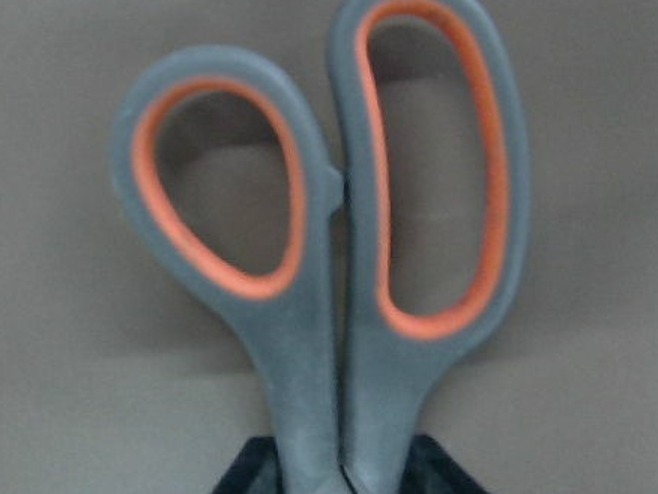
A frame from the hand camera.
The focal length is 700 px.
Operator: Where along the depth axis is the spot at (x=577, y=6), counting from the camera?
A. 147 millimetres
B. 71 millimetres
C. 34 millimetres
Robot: A. 147 millimetres
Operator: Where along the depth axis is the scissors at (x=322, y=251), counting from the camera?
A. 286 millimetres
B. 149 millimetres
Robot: B. 149 millimetres
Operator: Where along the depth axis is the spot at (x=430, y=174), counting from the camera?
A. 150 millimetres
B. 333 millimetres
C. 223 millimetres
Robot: A. 150 millimetres
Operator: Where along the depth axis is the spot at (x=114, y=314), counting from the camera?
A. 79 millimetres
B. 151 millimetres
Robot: B. 151 millimetres
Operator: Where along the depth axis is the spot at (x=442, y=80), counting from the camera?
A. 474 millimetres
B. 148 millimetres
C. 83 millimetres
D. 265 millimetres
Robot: B. 148 millimetres
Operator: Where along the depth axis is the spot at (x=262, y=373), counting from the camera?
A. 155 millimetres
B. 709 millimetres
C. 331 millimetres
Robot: A. 155 millimetres
